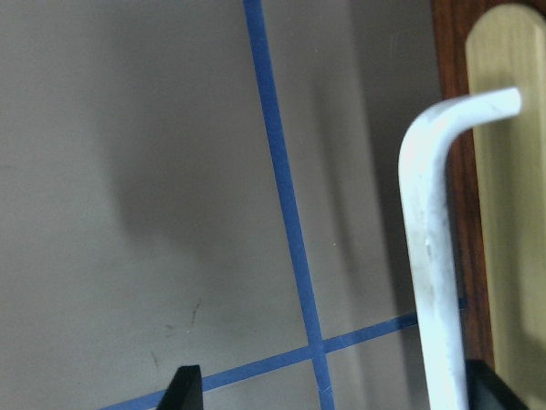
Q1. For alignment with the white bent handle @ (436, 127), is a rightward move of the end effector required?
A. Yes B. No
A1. A

